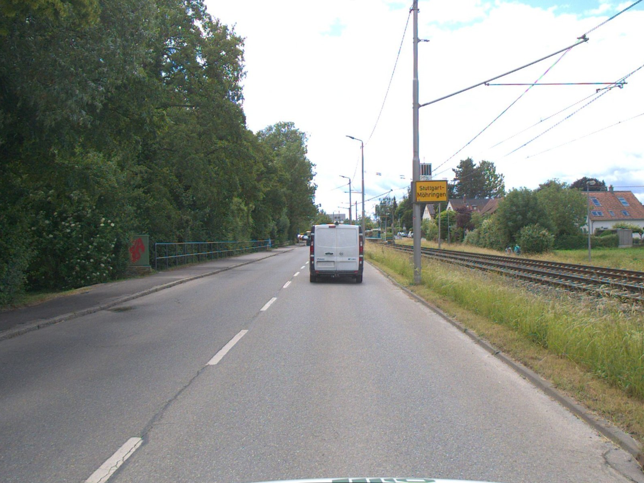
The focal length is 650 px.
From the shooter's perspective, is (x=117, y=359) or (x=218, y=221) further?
(x=218, y=221)

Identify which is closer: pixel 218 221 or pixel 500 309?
pixel 500 309

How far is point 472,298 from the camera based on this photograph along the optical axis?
42.2 ft

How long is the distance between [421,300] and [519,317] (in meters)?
6.57

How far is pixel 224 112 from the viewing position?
33.1m

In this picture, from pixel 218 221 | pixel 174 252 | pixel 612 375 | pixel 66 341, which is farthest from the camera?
pixel 218 221

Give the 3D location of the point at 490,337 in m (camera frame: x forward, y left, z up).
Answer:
(9.51, -2.49, -1.36)

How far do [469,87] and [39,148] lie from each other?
12.2m

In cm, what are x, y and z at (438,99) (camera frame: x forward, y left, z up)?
(1986, -359, 416)

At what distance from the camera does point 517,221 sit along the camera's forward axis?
71428 millimetres

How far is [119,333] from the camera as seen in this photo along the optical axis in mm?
11133

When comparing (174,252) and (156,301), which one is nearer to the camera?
(156,301)

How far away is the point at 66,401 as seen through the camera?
638 centimetres

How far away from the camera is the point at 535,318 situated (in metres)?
9.08

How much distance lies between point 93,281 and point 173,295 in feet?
27.8

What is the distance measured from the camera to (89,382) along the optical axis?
709cm

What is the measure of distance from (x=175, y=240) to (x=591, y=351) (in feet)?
94.1

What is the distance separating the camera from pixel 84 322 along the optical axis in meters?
12.7

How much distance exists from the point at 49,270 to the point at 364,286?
1220cm

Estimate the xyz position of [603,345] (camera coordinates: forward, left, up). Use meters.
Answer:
(6.91, -3.04, -1.08)

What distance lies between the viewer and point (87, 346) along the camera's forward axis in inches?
380

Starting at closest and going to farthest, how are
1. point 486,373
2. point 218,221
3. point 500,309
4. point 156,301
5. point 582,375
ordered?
point 582,375 → point 486,373 → point 500,309 → point 156,301 → point 218,221

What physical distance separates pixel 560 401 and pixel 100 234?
2201cm
